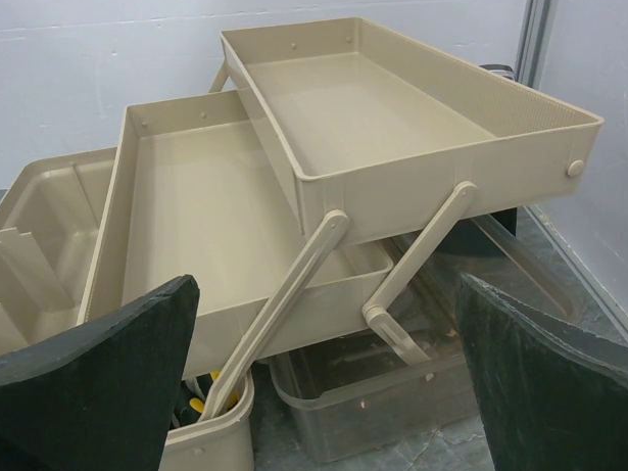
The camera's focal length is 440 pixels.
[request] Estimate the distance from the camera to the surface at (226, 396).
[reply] About 247 mm.
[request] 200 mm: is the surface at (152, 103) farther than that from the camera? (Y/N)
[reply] Y.
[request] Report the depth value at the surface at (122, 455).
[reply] About 98 mm.
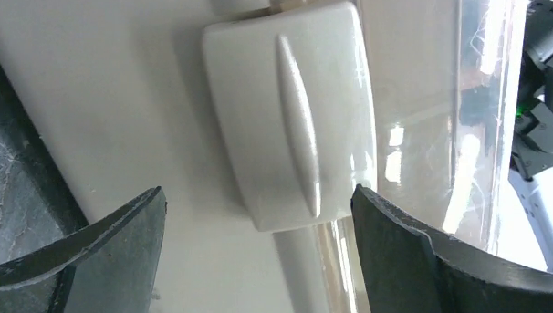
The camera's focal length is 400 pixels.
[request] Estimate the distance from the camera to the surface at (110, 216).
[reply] About 111 mm.
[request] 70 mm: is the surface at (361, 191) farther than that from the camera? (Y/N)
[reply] Y.
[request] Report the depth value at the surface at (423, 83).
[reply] About 153 mm.
